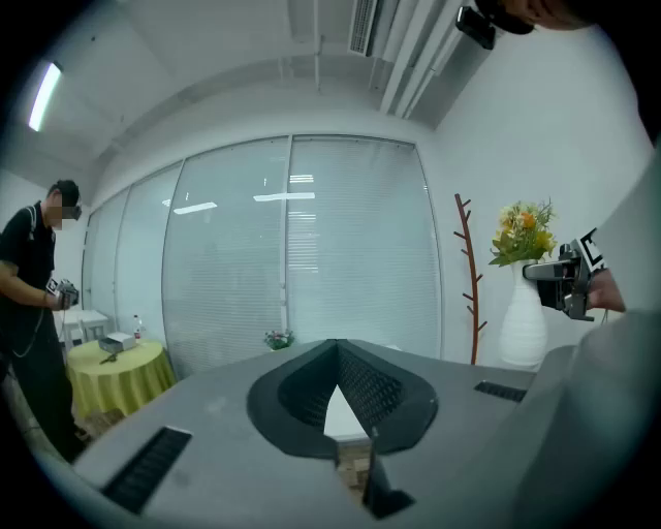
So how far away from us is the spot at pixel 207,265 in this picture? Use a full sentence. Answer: The spot at pixel 207,265 sits 874 millimetres from the camera.
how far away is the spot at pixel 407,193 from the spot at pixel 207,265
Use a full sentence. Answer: The segment joining the spot at pixel 207,265 and the spot at pixel 407,193 has a length of 1417 millimetres.
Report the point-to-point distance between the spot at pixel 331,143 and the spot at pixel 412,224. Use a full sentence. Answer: The spot at pixel 331,143 and the spot at pixel 412,224 sit about 808 millimetres from each other.
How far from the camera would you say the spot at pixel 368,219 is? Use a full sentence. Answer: The spot at pixel 368,219 sits 918 millimetres from the camera.
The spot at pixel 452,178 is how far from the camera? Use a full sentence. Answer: The z-distance from the camera to the spot at pixel 452,178 is 863 millimetres.
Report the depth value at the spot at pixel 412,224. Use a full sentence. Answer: The camera sees the spot at pixel 412,224 at a depth of 920 millimetres.
